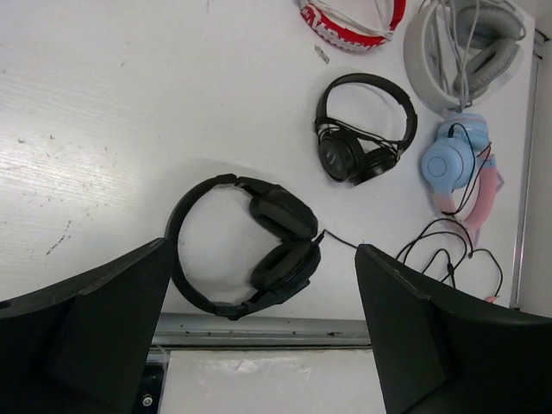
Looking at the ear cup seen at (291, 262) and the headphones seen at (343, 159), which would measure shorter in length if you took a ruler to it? The ear cup
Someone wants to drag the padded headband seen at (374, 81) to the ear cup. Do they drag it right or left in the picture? Left
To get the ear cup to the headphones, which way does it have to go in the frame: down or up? Up
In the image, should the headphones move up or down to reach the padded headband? Up
